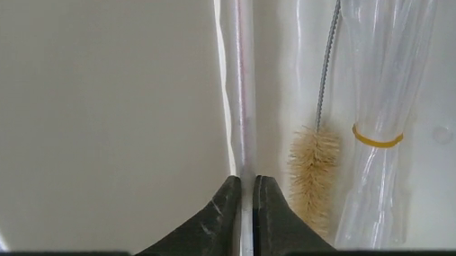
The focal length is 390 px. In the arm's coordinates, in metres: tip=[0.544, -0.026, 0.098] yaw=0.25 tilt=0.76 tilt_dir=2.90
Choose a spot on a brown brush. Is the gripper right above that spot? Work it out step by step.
Brown brush: pixel (316, 145)
Going straight down, the gripper lands at: (343, 120)
Offset right in the picture ≈ -0.014 m
Offset up in the picture ≈ -0.020 m
Picture right, in the arm's axes = (cos(yaw), sin(yaw)) = (cos(0.25), sin(0.25)) = (0.969, 0.247)
Picture up, in the arm's axes = (-sin(yaw), cos(yaw)) = (-0.247, 0.969)
Move = offset right · picture right + offset up · picture up = -0.014 · (0.969, 0.247) + (-0.020) · (-0.247, 0.969) = (-0.009, -0.023) m
New position = tip + move = (0.544, -0.026) + (-0.009, -0.023) = (0.535, -0.049) m
Length of the move = √((-0.009)² + (-0.023)²) = 0.025 m
Lined up (within 0.02 m)? 0.025 ≥ 0.02, so no
